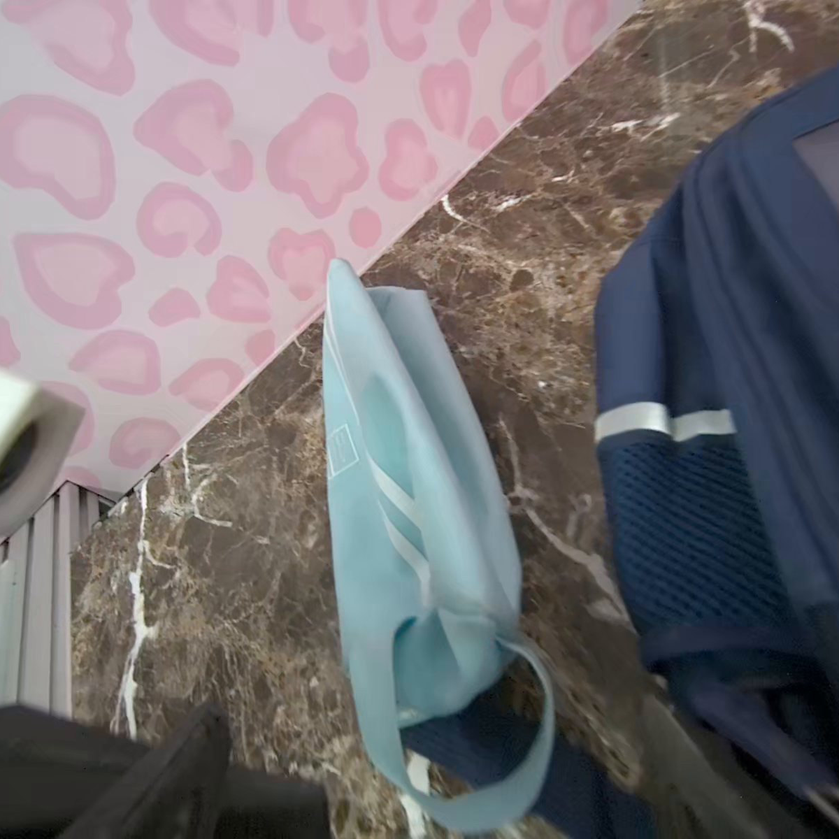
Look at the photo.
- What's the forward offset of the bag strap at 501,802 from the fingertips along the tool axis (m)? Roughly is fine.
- 0.02 m.
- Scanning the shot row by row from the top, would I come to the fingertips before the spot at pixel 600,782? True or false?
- True.
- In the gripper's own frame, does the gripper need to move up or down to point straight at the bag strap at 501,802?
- Down.
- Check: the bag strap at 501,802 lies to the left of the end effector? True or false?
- False.
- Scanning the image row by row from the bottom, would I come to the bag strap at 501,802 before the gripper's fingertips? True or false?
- True.
